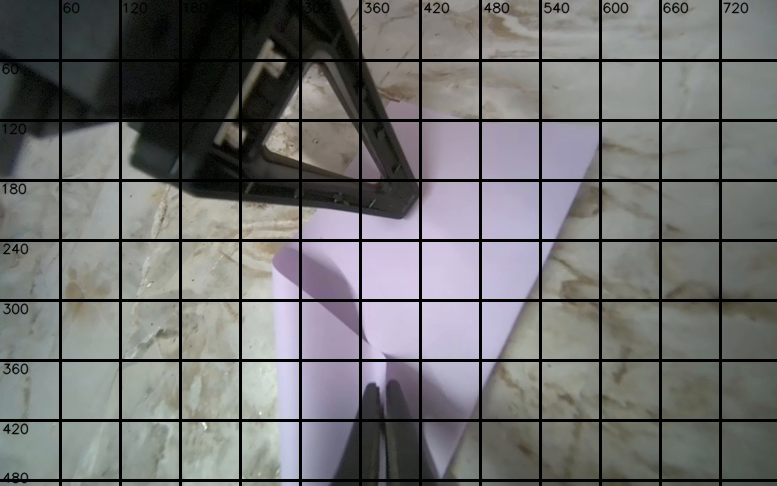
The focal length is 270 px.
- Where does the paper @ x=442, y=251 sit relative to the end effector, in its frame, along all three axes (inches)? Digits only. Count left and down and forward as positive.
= -1.0, -1.3, 1.4
